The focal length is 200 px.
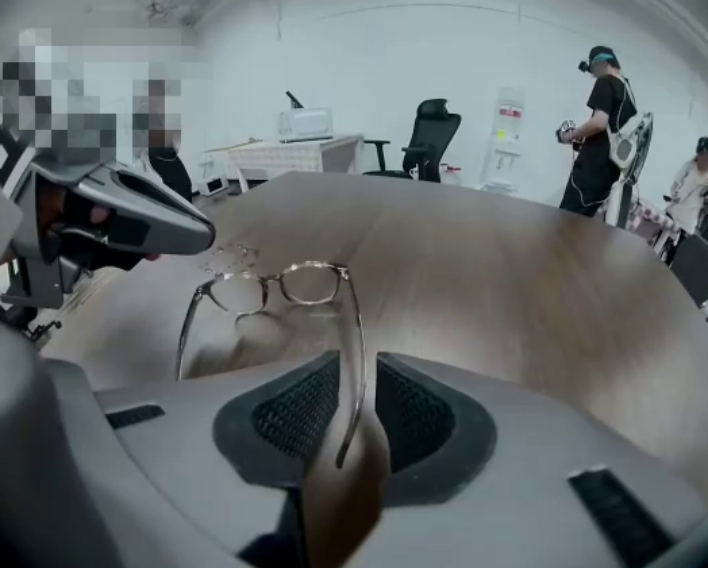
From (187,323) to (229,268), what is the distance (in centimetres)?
9.6

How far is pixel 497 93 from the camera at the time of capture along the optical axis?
1.13 metres

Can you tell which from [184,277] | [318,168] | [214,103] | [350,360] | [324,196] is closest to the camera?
[350,360]

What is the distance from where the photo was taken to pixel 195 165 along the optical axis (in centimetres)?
255.5

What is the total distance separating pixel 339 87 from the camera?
157.1 centimetres

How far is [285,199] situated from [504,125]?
206.3cm

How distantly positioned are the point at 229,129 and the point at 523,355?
3790 millimetres

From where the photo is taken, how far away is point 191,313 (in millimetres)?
204

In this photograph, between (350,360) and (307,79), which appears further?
(307,79)

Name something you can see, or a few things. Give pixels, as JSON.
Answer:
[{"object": "glasses", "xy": [311, 284]}]

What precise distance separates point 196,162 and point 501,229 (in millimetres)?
4120

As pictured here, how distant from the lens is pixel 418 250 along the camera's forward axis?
0.27 meters

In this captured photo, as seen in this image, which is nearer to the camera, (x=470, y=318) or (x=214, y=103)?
(x=470, y=318)

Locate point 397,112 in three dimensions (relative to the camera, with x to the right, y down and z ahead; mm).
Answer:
(442, -1707, 1601)

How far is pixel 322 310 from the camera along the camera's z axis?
20.9 cm

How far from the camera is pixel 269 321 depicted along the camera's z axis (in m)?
0.20

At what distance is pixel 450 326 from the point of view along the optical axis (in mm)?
187

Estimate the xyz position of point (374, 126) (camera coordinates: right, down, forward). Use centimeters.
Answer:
(21.7, -165.7, 177.1)
